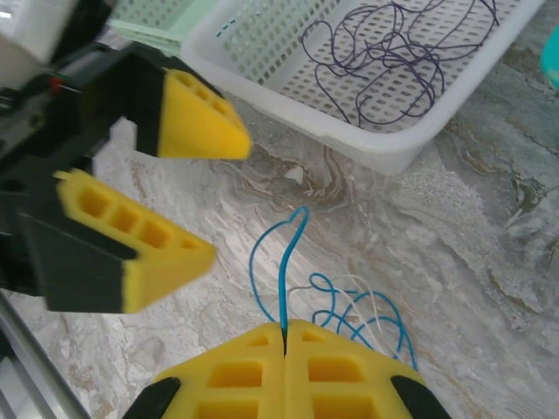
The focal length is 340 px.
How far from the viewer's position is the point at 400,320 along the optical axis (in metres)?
0.257

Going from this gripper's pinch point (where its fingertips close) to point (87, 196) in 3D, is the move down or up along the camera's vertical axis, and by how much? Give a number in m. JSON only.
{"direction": "up", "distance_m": 0.040}

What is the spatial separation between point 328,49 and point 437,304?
0.309 meters

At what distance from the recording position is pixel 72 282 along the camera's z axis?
0.121m

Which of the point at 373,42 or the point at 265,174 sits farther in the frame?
the point at 373,42

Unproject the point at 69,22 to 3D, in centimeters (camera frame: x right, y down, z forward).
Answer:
(-7.8, -7.0, 12.5)

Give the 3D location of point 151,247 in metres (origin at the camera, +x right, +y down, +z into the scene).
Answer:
(-0.046, 0.014, 0.122)

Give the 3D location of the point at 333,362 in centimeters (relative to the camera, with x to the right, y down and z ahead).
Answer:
(1.1, 3.2, 7.1)

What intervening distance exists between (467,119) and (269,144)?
197mm

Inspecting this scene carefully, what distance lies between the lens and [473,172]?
0.948ft

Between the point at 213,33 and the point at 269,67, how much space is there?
0.256 ft

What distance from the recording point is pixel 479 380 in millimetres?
225

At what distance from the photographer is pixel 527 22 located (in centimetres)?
21.4

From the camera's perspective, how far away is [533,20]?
33.7 cm

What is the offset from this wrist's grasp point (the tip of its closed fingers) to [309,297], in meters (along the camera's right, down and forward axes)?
(0.023, 0.038, 0.194)

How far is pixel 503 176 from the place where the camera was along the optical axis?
0.279 meters

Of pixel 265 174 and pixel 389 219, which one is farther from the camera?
pixel 265 174

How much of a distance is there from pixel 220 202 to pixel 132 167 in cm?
15.4

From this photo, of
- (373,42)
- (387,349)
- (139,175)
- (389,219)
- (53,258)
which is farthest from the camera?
(139,175)

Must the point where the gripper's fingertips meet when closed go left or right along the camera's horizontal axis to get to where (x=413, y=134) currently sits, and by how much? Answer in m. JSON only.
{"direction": "right", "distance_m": 0.078}

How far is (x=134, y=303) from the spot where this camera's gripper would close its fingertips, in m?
0.064

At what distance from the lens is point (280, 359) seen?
7.0cm

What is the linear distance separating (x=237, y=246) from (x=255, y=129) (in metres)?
0.144

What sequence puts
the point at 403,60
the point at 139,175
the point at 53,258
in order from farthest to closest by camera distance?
the point at 139,175 > the point at 403,60 > the point at 53,258

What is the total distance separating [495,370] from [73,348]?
1.222 ft

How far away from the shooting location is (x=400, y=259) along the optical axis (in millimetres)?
277

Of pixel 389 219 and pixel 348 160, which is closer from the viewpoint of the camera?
pixel 389 219
